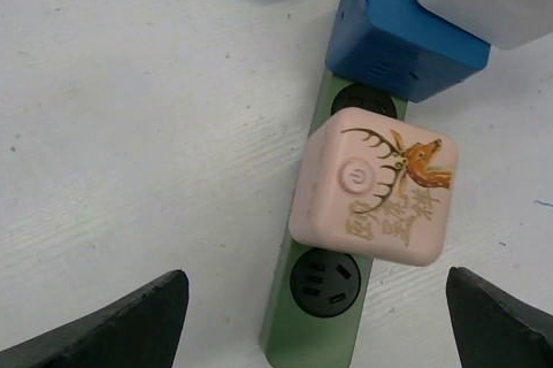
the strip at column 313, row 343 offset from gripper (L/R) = 0.7 centimeters left
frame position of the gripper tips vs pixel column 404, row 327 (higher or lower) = higher
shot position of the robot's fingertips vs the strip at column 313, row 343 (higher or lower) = higher
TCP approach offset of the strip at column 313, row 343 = 2.0 centimeters
